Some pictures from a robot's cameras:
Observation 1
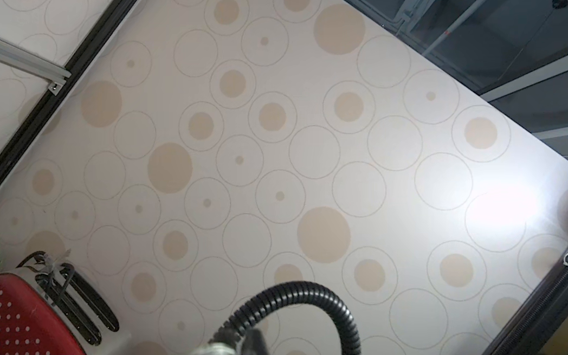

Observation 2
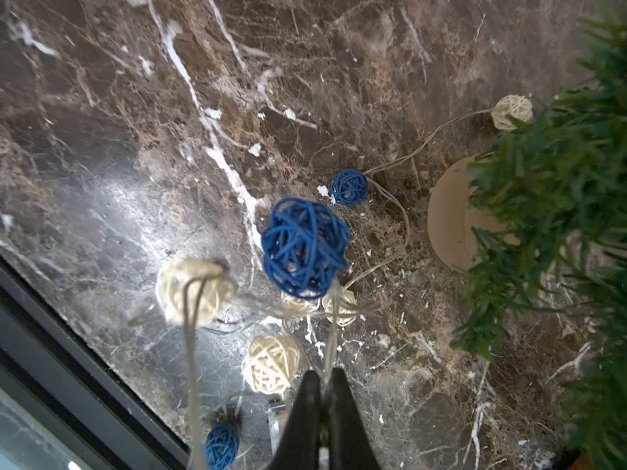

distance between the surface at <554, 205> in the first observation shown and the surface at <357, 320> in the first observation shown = 0.412m
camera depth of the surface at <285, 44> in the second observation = 0.209m
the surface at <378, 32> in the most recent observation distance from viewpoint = 0.218m
